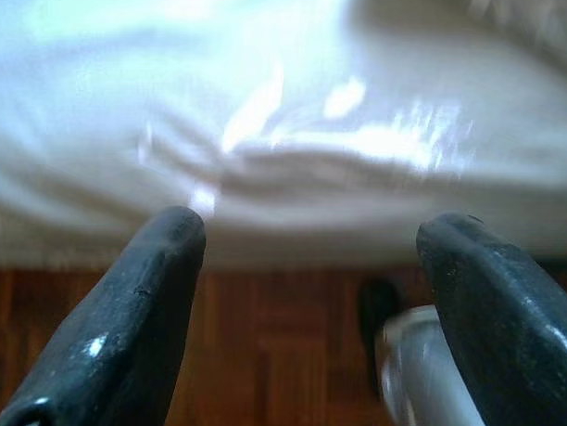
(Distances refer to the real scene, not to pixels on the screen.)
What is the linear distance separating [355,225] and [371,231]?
0.51 inches

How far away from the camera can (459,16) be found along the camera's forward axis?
24.1cm

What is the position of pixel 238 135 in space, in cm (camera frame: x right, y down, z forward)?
(-3.1, -5.4, 25.8)

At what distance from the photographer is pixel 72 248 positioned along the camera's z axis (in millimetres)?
323

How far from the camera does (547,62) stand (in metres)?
0.229

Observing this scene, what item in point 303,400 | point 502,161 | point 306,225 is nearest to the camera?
point 502,161

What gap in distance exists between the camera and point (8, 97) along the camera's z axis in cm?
29.0

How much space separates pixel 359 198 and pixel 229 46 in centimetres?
14.3

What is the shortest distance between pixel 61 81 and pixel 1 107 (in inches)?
2.14

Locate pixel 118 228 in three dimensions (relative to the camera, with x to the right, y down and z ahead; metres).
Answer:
(-0.131, 0.013, 0.293)

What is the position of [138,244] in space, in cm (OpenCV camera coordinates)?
(-2.9, 0.6, 7.5)

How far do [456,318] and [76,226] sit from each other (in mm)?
300

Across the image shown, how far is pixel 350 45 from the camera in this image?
0.825ft

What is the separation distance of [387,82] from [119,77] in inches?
7.71

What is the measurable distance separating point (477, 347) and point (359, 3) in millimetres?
251

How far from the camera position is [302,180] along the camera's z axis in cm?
25.6

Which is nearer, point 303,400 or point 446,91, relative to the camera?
point 446,91

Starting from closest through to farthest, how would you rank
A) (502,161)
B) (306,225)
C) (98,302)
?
(98,302)
(502,161)
(306,225)

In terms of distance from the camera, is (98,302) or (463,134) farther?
(463,134)

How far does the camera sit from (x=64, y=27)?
29.1 cm

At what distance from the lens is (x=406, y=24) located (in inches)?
9.71

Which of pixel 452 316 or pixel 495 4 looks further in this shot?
pixel 495 4

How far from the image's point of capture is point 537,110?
227 mm
